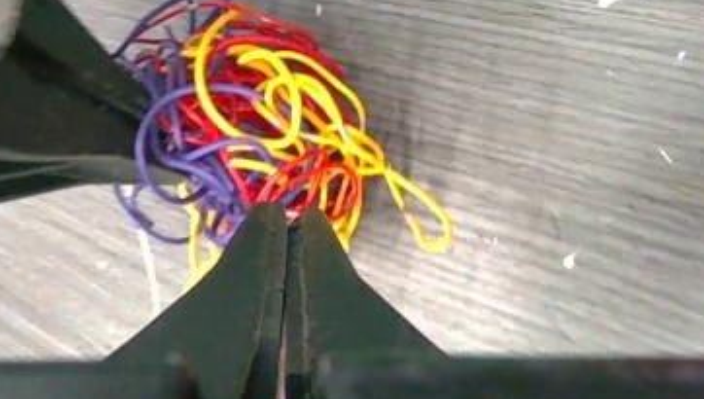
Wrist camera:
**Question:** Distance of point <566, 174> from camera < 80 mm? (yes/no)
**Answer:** no

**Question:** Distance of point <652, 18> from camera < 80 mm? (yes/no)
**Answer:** no

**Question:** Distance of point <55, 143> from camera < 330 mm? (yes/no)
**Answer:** yes

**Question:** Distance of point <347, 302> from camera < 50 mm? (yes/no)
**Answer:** no

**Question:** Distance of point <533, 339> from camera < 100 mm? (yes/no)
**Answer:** no

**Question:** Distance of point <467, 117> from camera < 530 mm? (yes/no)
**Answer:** yes

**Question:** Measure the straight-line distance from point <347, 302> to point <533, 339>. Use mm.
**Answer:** 122

